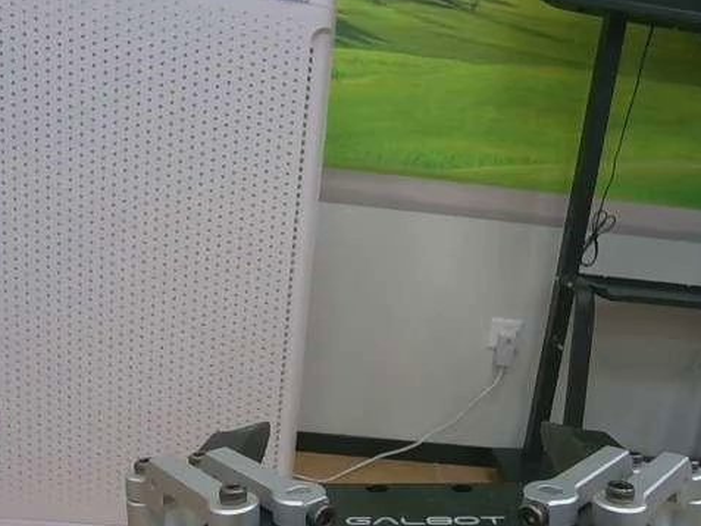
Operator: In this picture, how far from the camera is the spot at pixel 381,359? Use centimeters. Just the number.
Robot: 155.6
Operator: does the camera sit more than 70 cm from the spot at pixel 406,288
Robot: Yes.
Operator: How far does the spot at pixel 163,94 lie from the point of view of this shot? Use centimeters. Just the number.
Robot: 92.9
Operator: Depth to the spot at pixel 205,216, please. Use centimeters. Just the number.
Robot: 95.9
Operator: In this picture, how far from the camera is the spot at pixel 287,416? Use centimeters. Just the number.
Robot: 102.4
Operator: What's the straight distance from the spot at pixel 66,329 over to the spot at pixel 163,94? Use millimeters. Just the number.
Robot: 424
